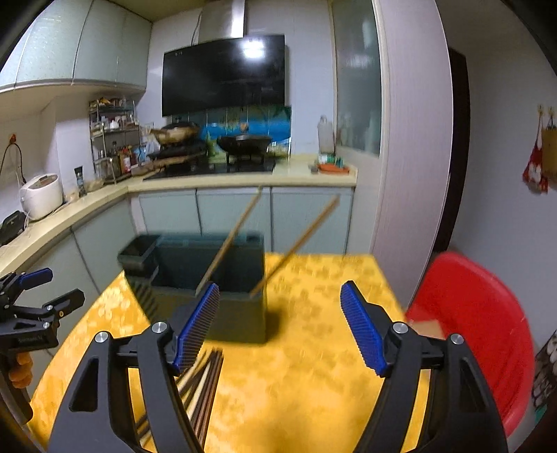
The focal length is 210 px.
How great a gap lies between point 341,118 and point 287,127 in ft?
1.232

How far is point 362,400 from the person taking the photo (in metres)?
0.205

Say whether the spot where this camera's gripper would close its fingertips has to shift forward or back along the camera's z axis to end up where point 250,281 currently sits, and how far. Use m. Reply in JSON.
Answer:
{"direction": "forward", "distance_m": 0.164}

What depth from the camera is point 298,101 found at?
4.085 feet

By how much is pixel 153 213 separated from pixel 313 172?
0.871 meters

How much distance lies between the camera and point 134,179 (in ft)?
3.571

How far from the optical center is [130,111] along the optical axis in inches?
44.87

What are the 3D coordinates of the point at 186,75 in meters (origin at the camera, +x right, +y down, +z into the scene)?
(-0.601, -1.023, 1.041)

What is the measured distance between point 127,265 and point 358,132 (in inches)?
39.58

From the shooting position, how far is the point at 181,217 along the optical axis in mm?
1030

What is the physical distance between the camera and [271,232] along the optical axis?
1051mm

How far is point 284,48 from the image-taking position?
1.062 metres

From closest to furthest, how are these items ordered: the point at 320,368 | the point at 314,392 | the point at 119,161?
the point at 314,392 → the point at 320,368 → the point at 119,161

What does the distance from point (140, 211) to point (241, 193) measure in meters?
0.609

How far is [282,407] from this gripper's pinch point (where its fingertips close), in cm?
20.8

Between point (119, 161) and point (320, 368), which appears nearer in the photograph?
point (320, 368)

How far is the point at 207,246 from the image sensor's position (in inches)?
10.67

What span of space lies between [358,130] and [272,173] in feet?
1.532

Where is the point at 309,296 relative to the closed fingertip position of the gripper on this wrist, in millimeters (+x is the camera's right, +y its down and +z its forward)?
(62, 92, 281)

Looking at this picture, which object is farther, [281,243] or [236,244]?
[281,243]

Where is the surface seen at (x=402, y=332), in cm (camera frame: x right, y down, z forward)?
(4.9, 4.0, 6.7)

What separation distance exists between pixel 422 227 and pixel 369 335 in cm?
84.6

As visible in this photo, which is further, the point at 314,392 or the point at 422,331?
the point at 422,331

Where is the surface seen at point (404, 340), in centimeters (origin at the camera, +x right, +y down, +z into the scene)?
(4.8, 4.1, 6.3)

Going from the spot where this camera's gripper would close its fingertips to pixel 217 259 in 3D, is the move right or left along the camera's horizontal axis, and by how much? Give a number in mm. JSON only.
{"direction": "left", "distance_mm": 80}

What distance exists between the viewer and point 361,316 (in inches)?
3.32

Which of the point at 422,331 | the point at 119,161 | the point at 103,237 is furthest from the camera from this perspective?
the point at 119,161
